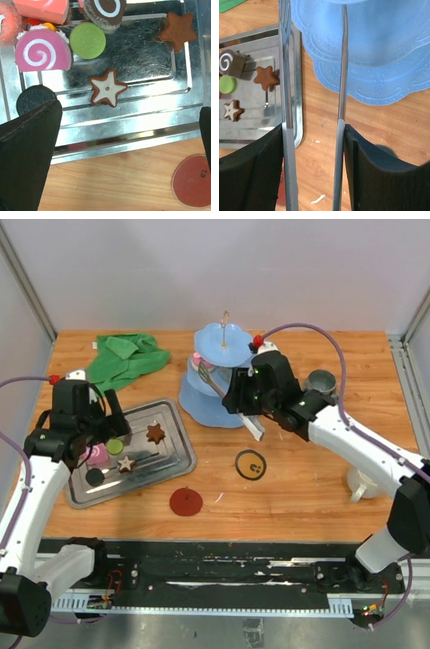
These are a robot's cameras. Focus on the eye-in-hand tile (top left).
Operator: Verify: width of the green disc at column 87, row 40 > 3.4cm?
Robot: Yes
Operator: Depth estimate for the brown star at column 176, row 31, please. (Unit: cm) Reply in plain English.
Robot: From where the picture was taken, the brown star at column 176, row 31 is about 31.4cm away.
